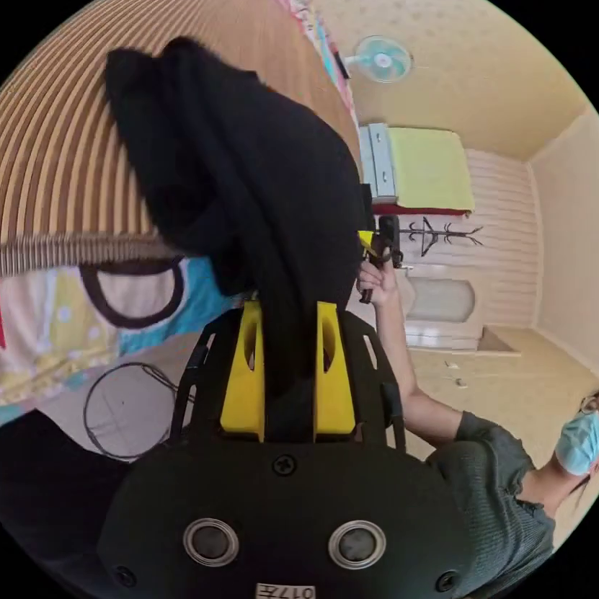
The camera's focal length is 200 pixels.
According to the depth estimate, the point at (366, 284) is 1.3 ft from the camera.
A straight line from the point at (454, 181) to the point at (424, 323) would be 5.5 ft long.
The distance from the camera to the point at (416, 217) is 6.4 ft.
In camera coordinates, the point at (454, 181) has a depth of 5.0 ft.
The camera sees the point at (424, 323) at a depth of 7.4 ft.
